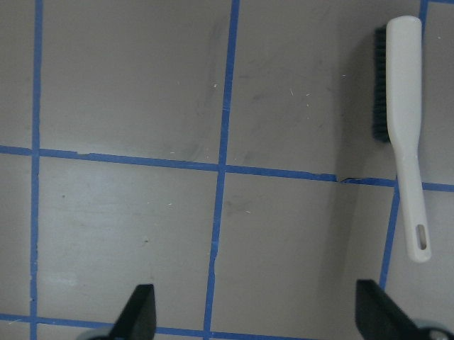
(1) What lateral offset do the fingertips have to make up to be aligned with the white brush handle at pixel (404, 52) in millimetres?
Solution: Right 187 millimeters
(2) How far above or below the gripper's pointing line does the white brush handle at pixel (404, 52) sit in the in-hand camera in millimetres?
Solution: Up 171 millimeters
